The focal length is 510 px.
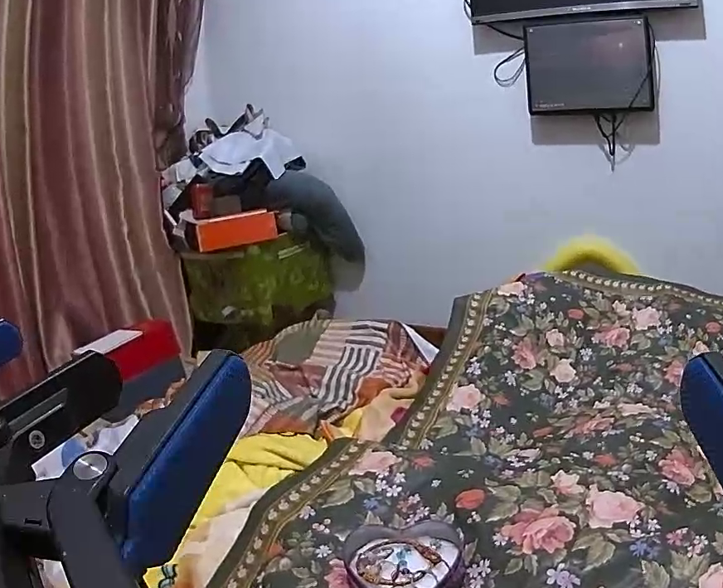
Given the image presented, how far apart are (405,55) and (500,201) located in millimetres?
619

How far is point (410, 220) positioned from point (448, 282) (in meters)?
0.27

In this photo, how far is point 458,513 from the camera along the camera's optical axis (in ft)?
1.49

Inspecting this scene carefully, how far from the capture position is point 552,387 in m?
0.76

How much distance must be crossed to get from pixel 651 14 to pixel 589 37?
0.22 m

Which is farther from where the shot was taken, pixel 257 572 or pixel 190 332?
pixel 190 332

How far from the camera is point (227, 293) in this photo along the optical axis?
182.0cm

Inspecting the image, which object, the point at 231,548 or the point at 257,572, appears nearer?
the point at 257,572

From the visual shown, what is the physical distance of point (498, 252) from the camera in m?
1.71

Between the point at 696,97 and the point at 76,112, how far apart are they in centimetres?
213.2

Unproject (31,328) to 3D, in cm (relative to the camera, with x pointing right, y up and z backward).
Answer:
(-117.4, -16.6, -154.2)

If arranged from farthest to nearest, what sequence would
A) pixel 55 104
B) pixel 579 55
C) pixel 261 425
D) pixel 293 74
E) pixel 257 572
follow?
pixel 293 74
pixel 55 104
pixel 579 55
pixel 261 425
pixel 257 572

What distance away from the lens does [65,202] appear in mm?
1648

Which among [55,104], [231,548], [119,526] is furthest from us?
[55,104]

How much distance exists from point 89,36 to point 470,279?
1.75 metres

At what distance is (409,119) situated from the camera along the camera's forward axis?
67.98 inches

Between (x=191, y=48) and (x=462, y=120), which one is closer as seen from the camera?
(x=462, y=120)

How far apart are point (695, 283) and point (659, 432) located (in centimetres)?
109.9

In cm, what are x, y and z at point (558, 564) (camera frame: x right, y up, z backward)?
(14.7, -22.9, -35.9)

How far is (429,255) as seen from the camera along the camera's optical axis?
185.9 cm

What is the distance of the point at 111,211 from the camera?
1770 mm

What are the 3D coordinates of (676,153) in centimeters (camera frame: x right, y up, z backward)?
(93.4, 40.3, -127.8)

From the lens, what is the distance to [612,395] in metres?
0.68
